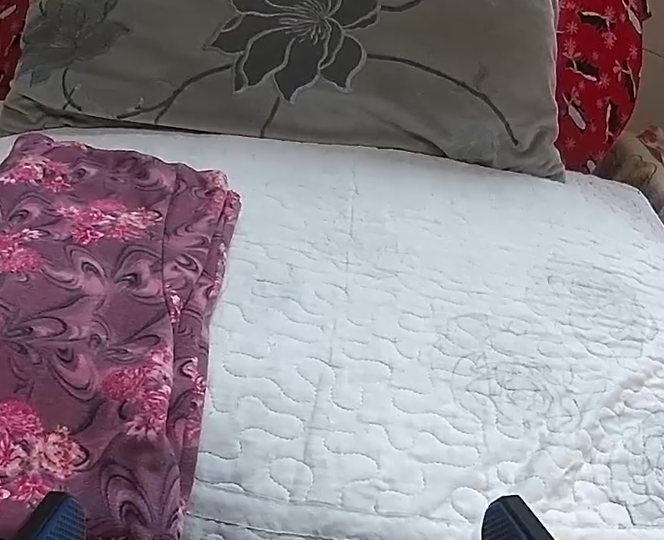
camera range to pixel (253, 483) (cm): 22.9
camera range to pixel (274, 84) (cm): 50.7
camera range to pixel (57, 271) (cm): 25.8
